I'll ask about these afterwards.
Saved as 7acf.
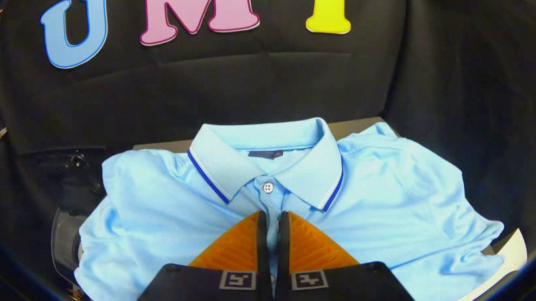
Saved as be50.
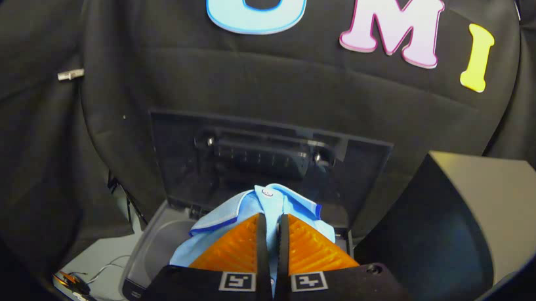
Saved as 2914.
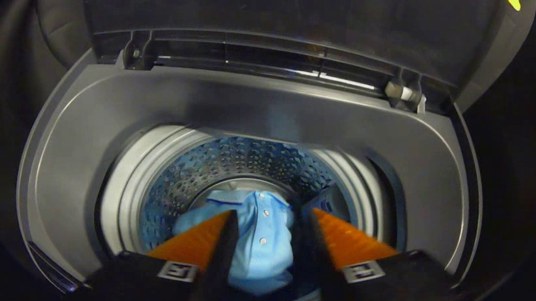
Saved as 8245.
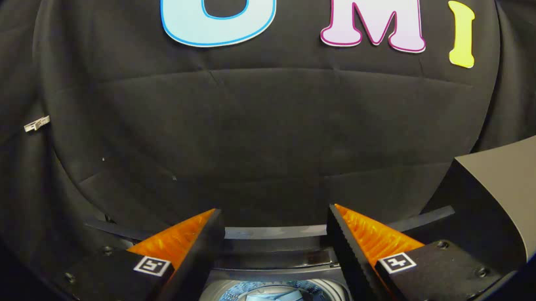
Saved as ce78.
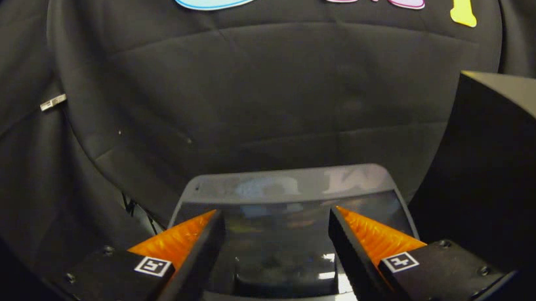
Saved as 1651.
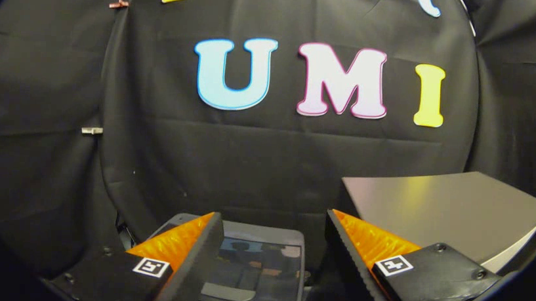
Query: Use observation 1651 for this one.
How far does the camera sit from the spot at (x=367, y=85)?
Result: 738 millimetres
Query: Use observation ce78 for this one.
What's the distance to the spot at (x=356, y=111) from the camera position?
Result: 615 millimetres
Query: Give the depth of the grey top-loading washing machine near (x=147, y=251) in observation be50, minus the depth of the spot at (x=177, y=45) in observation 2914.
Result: 150 millimetres
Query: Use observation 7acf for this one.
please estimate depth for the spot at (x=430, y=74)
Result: 572 millimetres
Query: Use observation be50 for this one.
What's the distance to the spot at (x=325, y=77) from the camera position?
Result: 571 millimetres
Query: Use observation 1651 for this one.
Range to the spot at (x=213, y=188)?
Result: 870 millimetres
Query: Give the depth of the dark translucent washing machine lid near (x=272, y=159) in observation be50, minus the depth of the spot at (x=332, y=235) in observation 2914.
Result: 189 millimetres
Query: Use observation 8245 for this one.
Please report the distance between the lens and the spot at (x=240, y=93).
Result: 518 millimetres
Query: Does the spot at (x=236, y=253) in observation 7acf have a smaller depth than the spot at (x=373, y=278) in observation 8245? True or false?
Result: false
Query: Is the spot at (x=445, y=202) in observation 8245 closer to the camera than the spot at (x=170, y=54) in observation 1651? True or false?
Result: true
